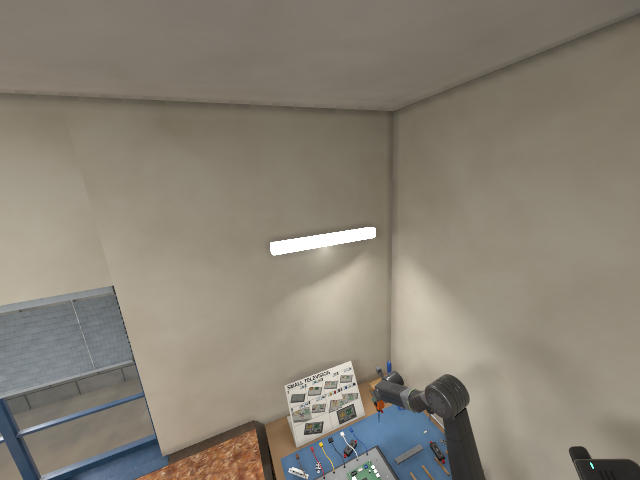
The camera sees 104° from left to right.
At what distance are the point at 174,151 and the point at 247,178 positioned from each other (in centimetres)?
29.8

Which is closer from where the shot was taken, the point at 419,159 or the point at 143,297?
the point at 143,297

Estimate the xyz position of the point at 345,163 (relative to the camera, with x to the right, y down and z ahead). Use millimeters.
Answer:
(134, -403, 1312)

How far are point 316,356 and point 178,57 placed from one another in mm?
1486

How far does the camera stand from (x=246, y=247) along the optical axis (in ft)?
3.936

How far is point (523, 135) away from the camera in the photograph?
82.3 cm

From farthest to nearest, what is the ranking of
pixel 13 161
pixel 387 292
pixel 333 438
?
pixel 387 292, pixel 333 438, pixel 13 161

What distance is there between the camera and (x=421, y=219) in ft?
4.230

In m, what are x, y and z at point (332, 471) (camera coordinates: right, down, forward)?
(0.058, 1.074, 1.157)

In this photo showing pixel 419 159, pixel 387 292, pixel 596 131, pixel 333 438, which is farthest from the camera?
pixel 387 292

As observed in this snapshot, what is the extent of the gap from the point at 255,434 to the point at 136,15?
1697 mm

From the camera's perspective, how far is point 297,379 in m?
1.474

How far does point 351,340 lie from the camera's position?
1.576m

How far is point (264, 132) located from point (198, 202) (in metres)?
0.427

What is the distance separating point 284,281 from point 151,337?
639mm

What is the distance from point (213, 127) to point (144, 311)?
0.845 metres

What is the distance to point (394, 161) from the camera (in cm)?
141.0

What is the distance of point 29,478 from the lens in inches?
43.96

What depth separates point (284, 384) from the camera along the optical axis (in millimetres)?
1446

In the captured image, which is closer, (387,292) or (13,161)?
(13,161)

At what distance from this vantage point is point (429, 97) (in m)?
1.134

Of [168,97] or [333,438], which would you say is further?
[333,438]

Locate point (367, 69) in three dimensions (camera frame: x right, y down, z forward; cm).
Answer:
(15.1, -54.3, 79.4)
